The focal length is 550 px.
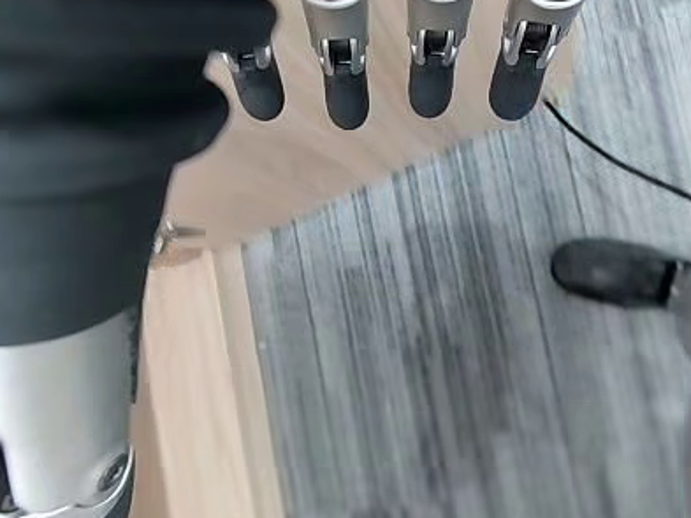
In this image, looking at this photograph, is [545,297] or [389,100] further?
[545,297]

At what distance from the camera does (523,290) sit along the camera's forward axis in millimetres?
623

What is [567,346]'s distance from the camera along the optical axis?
611 millimetres

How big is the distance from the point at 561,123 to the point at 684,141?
119mm

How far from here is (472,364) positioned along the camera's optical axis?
0.636 metres

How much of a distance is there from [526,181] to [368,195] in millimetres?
179

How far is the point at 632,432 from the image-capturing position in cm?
59.3

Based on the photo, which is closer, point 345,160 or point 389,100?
point 389,100

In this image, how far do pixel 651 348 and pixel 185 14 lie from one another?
640mm

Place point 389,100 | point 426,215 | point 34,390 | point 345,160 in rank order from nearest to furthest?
1. point 34,390
2. point 389,100
3. point 345,160
4. point 426,215

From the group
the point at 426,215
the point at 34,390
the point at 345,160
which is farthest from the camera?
the point at 426,215

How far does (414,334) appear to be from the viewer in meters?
0.654

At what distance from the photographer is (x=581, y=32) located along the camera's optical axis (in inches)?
24.03

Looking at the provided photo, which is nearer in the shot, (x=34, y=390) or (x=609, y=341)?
(x=34, y=390)

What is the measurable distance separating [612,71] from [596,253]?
0.198 metres

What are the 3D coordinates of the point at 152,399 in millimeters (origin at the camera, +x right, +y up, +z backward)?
(-234, -169, -668)

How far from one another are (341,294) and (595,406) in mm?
297

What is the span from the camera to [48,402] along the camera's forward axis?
6.2 cm

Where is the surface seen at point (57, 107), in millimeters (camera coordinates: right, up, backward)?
(-25, 13, -47)

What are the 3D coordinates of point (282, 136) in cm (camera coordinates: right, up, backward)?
(-5.1, 9.8, -43.4)

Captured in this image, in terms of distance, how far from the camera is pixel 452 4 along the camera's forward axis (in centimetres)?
15.2

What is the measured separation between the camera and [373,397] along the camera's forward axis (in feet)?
2.182
